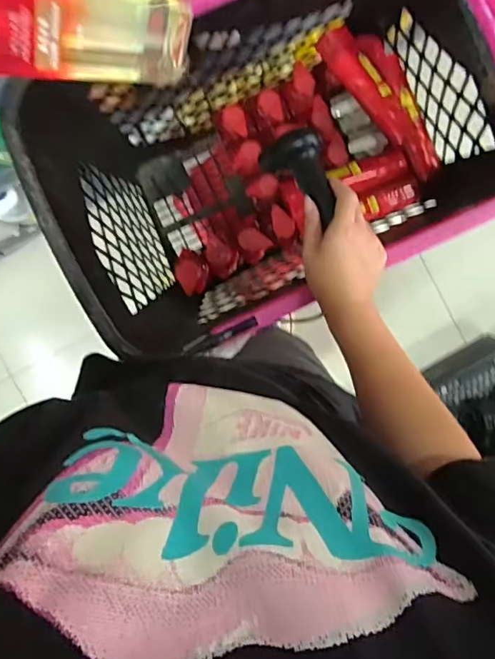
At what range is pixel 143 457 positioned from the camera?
34.1 cm

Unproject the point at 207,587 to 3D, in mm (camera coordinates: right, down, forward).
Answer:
(-19, 128, 275)

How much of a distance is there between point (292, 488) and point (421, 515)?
0.086m

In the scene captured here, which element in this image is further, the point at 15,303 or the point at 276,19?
the point at 15,303

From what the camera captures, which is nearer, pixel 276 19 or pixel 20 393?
pixel 276 19

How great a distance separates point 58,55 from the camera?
32.3 centimetres

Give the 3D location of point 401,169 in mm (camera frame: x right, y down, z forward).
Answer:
(237, -246, 750)

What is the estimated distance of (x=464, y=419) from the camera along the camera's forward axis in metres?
1.354

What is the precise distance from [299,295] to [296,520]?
0.994ft

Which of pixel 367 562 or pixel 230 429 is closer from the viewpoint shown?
pixel 367 562

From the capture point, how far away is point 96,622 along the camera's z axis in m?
0.251

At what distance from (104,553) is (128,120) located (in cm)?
62.9

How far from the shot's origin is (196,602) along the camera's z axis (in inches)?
10.67

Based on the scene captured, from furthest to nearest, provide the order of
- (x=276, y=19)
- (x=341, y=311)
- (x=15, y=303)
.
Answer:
1. (x=15, y=303)
2. (x=276, y=19)
3. (x=341, y=311)

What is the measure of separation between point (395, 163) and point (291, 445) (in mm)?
553

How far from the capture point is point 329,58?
0.751 metres

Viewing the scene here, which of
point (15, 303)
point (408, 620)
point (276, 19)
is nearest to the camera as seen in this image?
point (408, 620)

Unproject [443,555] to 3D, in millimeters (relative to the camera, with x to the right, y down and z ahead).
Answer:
(113, 128, 305)

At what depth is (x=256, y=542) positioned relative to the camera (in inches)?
11.20

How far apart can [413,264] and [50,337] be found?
110.2cm

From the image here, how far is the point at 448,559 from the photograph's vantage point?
30.2cm

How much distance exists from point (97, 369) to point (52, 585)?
1.459 feet

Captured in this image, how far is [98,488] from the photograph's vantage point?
314 mm
